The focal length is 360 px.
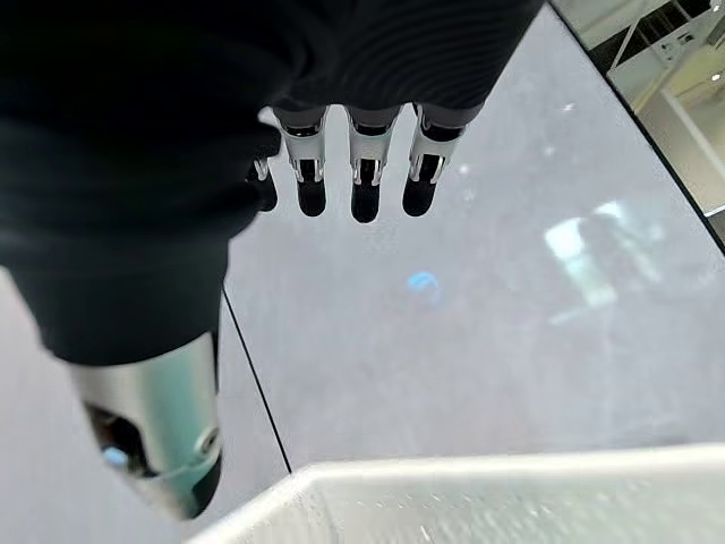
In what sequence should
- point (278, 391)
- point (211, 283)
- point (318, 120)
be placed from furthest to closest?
point (278, 391), point (318, 120), point (211, 283)

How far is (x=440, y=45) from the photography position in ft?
0.243

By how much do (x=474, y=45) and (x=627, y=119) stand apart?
23.41 inches

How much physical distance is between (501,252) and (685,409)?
29.4 centimetres

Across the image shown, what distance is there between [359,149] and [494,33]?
8.8 cm

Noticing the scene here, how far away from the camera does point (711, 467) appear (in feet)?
0.734

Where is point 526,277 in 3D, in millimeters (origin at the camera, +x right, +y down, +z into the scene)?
(265, -19, 520)

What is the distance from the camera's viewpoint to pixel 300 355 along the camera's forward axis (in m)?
0.642

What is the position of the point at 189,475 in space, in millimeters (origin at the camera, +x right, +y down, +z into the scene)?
(-43, 52, 100)

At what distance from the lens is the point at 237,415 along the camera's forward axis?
675 mm

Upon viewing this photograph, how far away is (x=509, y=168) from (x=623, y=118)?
16.0 centimetres

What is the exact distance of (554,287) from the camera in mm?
504

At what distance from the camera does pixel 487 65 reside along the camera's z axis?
0.080 metres

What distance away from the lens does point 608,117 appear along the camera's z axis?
50.7 centimetres

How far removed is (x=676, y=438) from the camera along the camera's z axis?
16.93 inches

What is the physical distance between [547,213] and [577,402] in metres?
0.267

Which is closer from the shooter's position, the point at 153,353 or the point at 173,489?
the point at 153,353

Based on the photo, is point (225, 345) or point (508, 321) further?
point (225, 345)

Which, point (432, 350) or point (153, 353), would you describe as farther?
point (432, 350)

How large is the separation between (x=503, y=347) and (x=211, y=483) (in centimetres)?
49.3

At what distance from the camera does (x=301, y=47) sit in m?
0.061

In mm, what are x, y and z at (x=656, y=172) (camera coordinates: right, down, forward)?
(423, -159, 478)

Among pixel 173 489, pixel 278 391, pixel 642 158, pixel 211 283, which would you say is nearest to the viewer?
pixel 211 283
